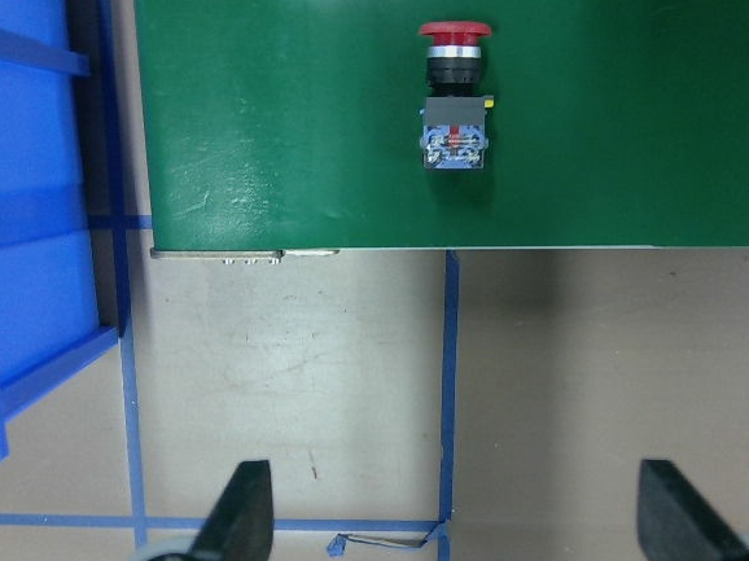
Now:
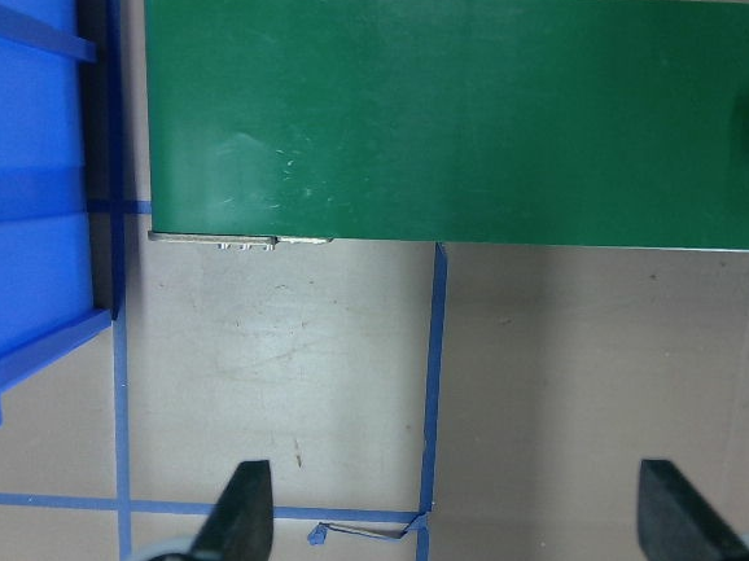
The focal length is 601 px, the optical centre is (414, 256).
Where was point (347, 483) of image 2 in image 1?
[365, 494]
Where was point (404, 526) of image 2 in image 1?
[424, 535]
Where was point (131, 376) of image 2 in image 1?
[141, 393]
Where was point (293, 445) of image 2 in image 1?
[308, 457]
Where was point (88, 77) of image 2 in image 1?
[83, 91]
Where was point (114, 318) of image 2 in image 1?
[121, 335]
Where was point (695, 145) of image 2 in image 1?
[714, 139]
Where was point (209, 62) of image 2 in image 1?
[204, 73]
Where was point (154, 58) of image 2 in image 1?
[148, 72]
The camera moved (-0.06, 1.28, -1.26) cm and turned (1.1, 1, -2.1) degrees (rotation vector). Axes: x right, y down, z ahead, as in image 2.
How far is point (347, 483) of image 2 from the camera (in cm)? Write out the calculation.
Match in image 1: (365, 494)
Lens distortion: small
Without the rotation = (365, 494) rotated by (-1.1, -1, 2.1) degrees = (345, 506)
Shift in y = 506 - 483 = 23 px
Pixels from centre = 506 - 256 = 250 px
Depth = (focal length × move down - pixels from centre × move ahead) / shift = (601 × 1.28 - 250 × (-1.26)) / 23 = (769.28 - (-315)) / 23 = 1084.28 / 23 = 47.1 cm
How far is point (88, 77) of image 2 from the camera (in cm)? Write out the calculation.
Match in image 1: (83, 91)
Lens distortion: small
Without the rotation = (83, 91) rotated by (-1.1, -1, 2.1) degrees = (77, 90)
Shift in y = 90 - 77 = 13 px
Pixels from centre = 90 - 256 = -166 px
Depth = (focal length × move down - pixels from centre × move ahead) / shift = (601 × 1.28 - (-166) × (-1.26)) / 13 = (769.28 - 209.16) / 13 = 560.12 / 13 = 43.1 cm
